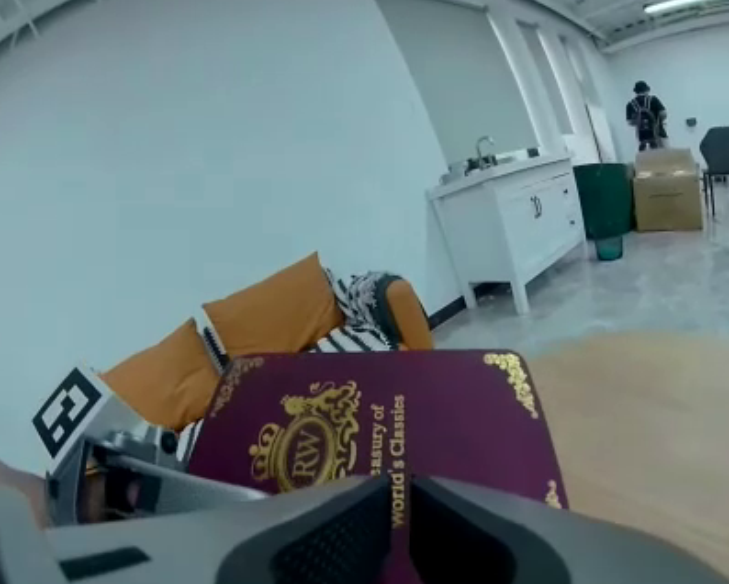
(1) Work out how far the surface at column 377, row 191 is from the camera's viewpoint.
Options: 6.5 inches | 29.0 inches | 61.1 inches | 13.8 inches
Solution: 61.1 inches
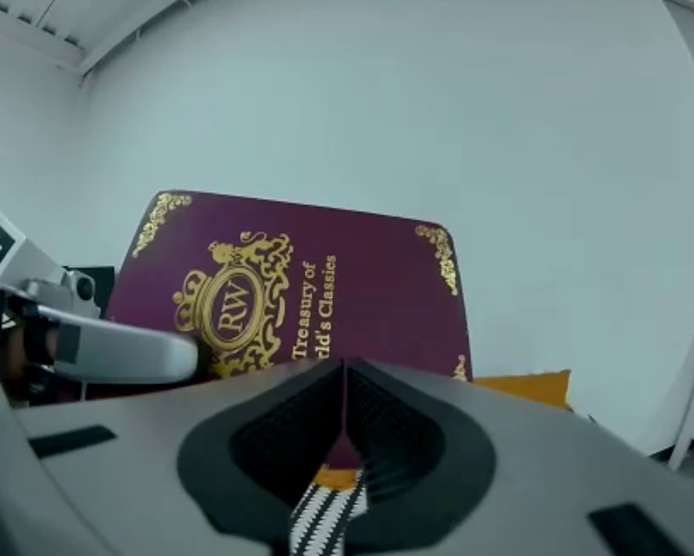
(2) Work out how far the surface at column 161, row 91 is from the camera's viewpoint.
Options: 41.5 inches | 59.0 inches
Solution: 41.5 inches
